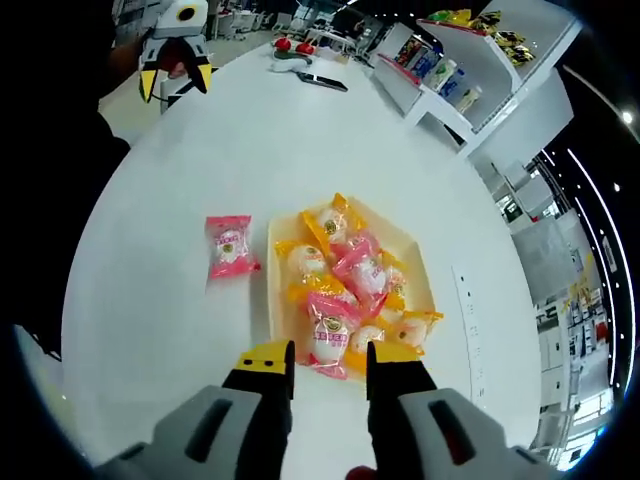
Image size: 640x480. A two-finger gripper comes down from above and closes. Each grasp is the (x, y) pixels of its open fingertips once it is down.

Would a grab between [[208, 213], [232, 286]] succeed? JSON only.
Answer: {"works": true}

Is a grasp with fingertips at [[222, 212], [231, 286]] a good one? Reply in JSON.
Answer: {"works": true}

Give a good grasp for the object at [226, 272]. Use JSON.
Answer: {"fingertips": [[231, 213], [233, 285]]}

